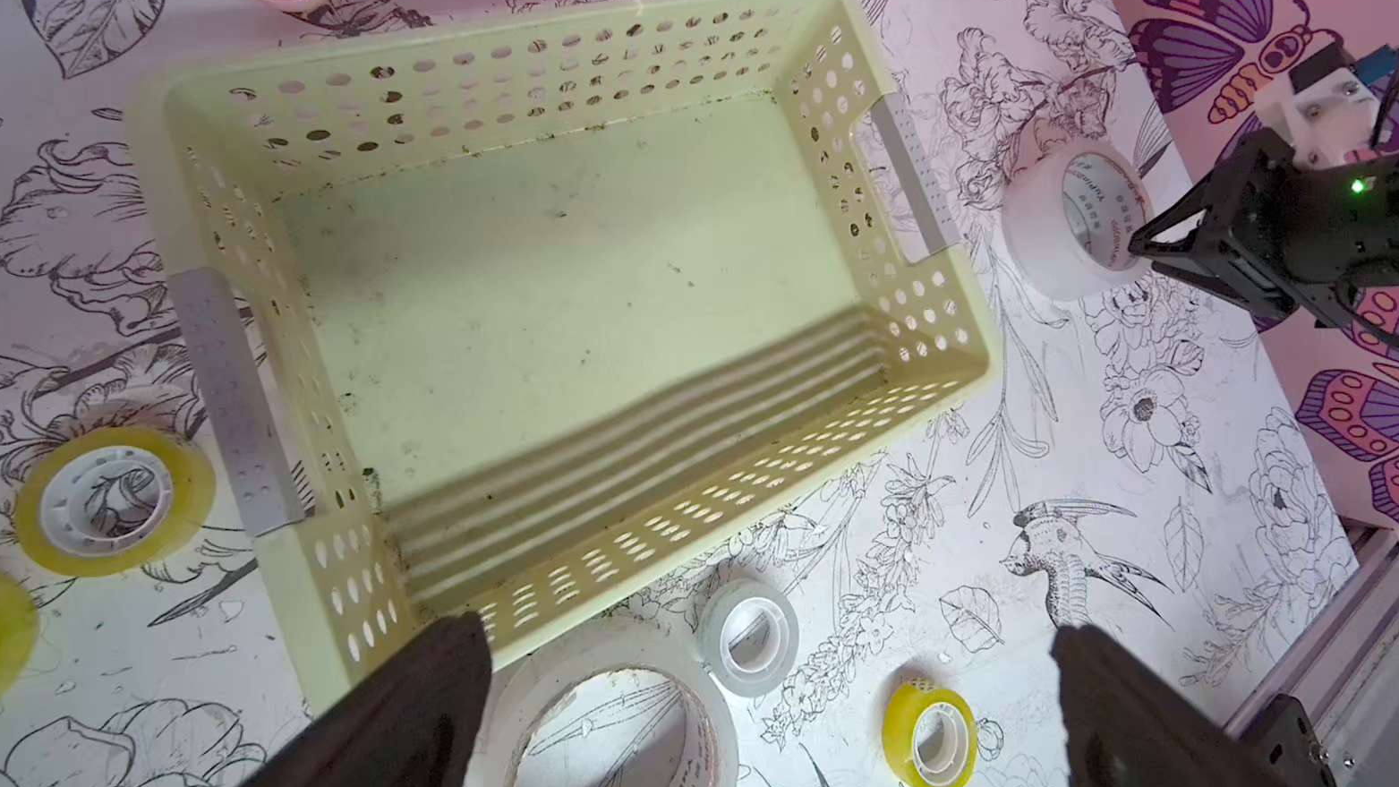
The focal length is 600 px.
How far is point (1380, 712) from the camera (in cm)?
46.6
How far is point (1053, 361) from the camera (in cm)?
42.1
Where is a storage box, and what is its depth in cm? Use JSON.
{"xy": [516, 83], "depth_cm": 26.9}
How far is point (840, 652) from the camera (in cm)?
32.0
